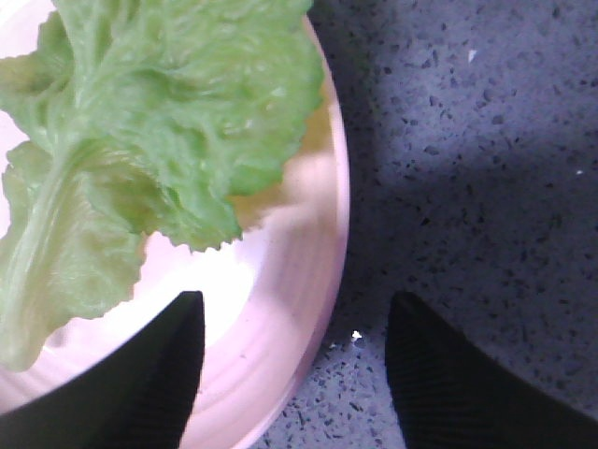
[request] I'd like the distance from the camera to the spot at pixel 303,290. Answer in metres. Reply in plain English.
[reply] The depth of the spot at pixel 303,290 is 0.136 m.
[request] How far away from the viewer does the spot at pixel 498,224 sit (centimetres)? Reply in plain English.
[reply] Along the camera's viewing axis, the spot at pixel 498,224 is 13.5 cm out.
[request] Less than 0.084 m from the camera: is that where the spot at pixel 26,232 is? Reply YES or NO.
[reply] NO.
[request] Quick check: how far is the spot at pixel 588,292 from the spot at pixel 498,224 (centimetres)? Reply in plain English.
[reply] The real-world distance between the spot at pixel 588,292 and the spot at pixel 498,224 is approximately 2.9 cm.
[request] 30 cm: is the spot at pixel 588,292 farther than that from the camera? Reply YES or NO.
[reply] NO.
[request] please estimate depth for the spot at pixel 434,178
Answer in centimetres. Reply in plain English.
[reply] The spot at pixel 434,178 lies at roughly 14.1 cm from the camera.
